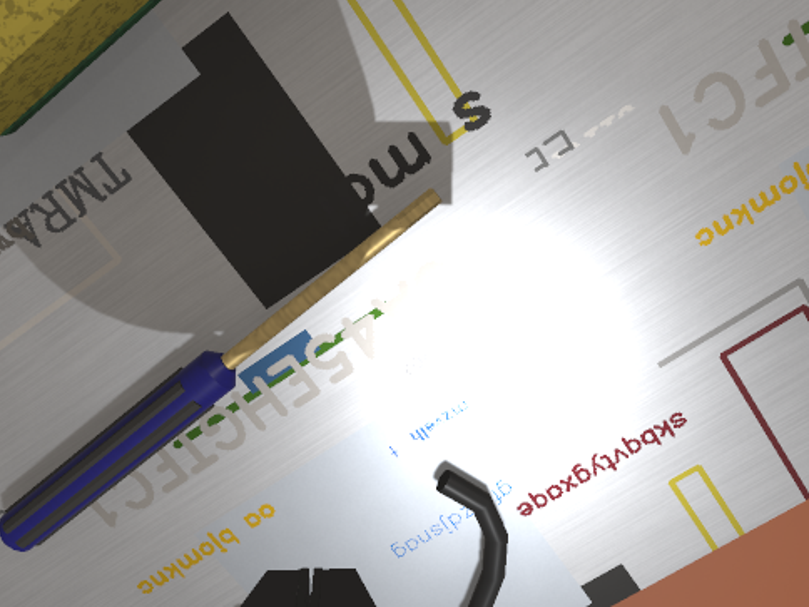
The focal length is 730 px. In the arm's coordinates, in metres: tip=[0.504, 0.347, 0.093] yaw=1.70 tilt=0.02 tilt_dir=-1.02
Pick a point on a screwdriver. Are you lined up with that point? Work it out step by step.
Screwdriver: pixel (172, 407)
Going straight down, the gripper lands at: (334, 405)
Error right in the picture ~ -0.037 m
Error up in the picture ~ 0.006 m
Picture right, in the arm's axes = (cos(yaw), sin(yaw)) = (cos(1.70), sin(1.70)) = (-0.129, 0.992)
Picture up, in the arm's axes = (-sin(yaw), cos(yaw)) = (-0.992, -0.129)
Move = error right * picture right + error up * picture up = -0.037 * (-0.129, 0.992) + 0.006 * (-0.992, -0.129) = (-0.001, -0.037) m
New position = tip + move = (0.504, 0.347) + (-0.001, -0.037) = (0.503, 0.310) m
Length of the move = sqrt((-0.001)**2 + (-0.037)**2) = 0.037 m
Lined up (within 0.02 m)? 0.037 >= 0.02, so no
